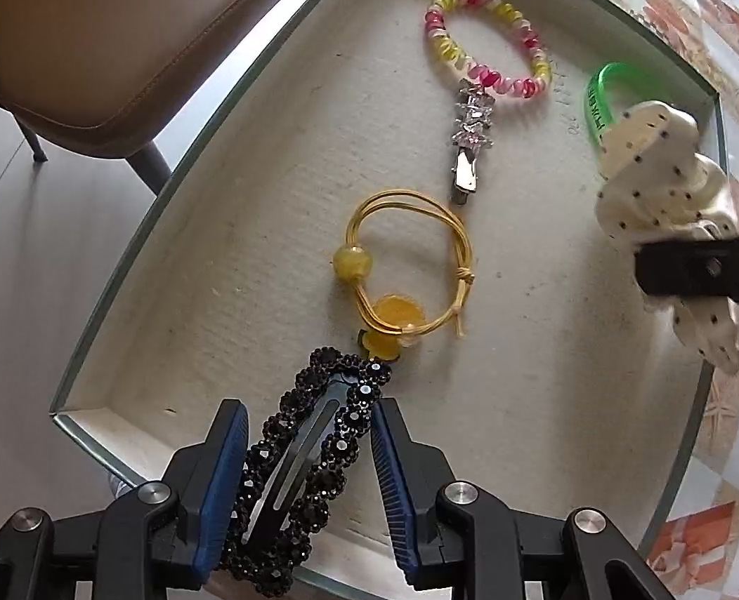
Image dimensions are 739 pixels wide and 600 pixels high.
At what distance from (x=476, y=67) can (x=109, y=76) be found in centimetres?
30.0

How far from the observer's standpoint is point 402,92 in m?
0.170

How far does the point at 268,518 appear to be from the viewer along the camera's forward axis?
0.104 m

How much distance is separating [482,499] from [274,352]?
91 millimetres

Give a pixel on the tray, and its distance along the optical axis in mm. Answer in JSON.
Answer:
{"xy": [236, 95], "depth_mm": 129}

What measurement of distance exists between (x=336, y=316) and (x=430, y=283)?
0.118ft

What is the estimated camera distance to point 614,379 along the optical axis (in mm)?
163

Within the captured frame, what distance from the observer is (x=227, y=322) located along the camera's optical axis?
14.5 cm

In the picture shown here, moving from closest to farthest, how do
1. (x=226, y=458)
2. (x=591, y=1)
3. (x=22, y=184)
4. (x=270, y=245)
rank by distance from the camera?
(x=226, y=458)
(x=270, y=245)
(x=591, y=1)
(x=22, y=184)

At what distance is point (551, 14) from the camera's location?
7.54 inches

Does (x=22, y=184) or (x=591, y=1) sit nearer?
(x=591, y=1)

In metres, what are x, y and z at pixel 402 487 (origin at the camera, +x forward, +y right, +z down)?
(0.080, 0.007, 0.037)

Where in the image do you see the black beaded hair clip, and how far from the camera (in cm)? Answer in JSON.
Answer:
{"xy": [306, 470], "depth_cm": 11.4}

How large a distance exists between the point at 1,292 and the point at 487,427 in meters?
0.905

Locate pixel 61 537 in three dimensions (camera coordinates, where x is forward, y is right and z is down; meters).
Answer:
(0.055, -0.054, 0.044)

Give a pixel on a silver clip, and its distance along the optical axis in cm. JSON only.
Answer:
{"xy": [471, 137], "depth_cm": 16.4}

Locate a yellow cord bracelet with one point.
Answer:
[408,270]

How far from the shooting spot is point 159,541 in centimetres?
6.1

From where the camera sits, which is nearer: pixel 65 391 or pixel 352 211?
pixel 65 391

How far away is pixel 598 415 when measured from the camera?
160mm

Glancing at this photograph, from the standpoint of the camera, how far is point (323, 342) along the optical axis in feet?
0.485
